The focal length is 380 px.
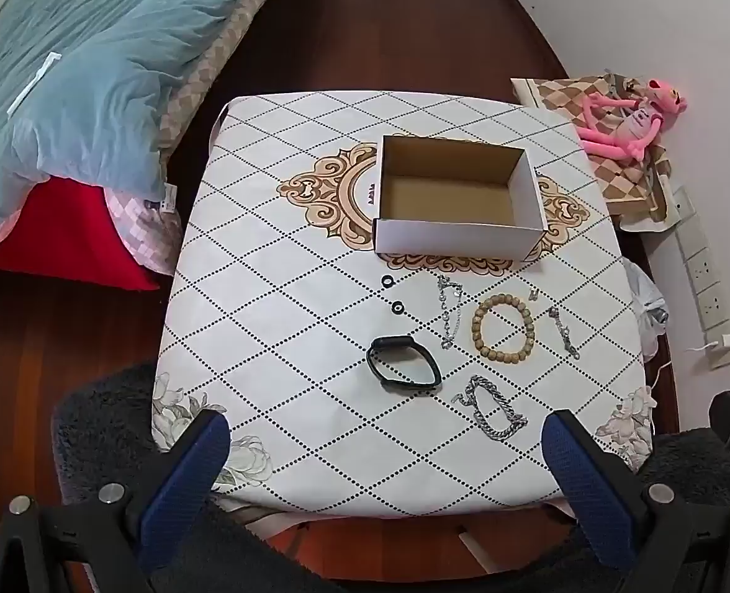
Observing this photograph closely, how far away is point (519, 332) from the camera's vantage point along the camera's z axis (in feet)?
1.29

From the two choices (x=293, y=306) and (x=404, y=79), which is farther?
(x=404, y=79)

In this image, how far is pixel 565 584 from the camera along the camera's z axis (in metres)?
0.23

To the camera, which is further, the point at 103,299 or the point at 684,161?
the point at 103,299

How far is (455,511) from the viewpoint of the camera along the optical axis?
1.073 ft

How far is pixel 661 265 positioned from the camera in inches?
30.47

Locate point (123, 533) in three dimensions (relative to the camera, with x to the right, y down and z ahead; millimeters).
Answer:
(-50, 47, 54)

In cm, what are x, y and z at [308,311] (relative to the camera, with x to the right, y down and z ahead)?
(-6.0, 1.6, 40.3)

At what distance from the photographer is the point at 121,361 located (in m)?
0.86

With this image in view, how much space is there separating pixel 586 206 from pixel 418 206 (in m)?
0.24

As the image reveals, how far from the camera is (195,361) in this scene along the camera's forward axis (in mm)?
381

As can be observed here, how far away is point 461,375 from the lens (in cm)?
37.6

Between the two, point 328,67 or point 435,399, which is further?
point 328,67

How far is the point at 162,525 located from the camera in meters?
0.07

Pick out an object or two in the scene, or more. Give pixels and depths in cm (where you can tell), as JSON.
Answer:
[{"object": "wooden bead bracelet", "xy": [503, 325]}, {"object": "empty open cardboard box", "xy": [459, 200], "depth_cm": 45.5}, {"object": "blue duvet", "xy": [69, 85]}, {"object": "black wristband", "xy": [403, 366], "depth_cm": 38.0}, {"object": "thick silver chain bracelet", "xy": [490, 409]}, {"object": "small table", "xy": [268, 315], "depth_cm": 40.1}]

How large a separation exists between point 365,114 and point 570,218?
1.075 ft

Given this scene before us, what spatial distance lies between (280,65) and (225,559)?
1.51 metres

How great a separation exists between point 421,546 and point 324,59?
5.191 feet
